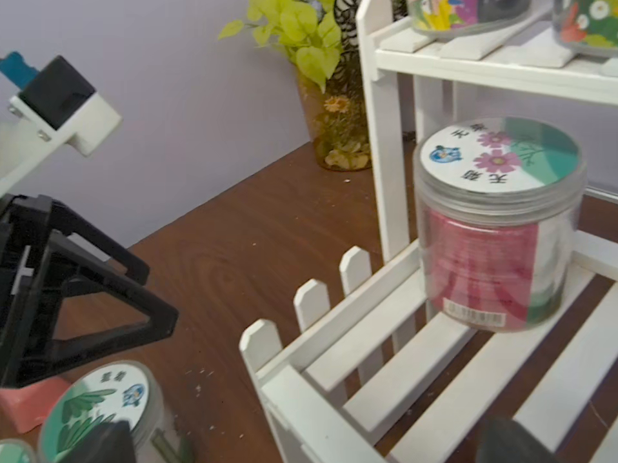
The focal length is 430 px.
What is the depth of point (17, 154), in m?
0.235
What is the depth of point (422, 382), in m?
0.239
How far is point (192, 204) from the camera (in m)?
0.748
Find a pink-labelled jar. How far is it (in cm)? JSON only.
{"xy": [498, 169], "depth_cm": 22.2}
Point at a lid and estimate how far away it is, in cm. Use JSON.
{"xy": [111, 393], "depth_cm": 33.2}
